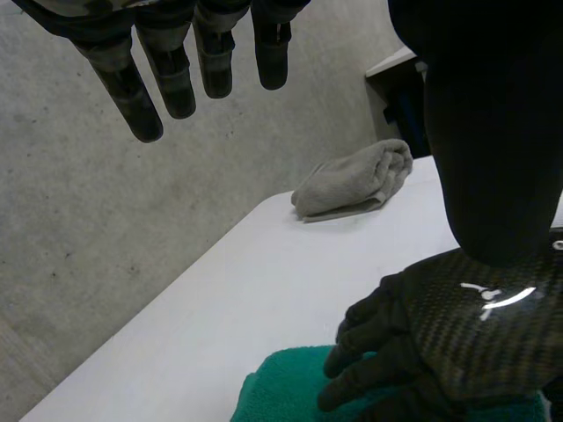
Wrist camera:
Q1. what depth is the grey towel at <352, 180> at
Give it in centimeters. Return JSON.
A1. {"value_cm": 58.6}

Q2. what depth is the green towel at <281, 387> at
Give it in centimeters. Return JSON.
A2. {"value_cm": 27.7}

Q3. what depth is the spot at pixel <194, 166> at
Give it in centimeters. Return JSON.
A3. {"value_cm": 83.2}

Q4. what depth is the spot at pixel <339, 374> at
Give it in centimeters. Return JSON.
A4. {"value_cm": 21.6}

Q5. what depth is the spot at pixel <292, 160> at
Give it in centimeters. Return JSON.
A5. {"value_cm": 113.1}

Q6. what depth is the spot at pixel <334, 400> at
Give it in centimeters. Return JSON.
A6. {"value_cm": 21.5}

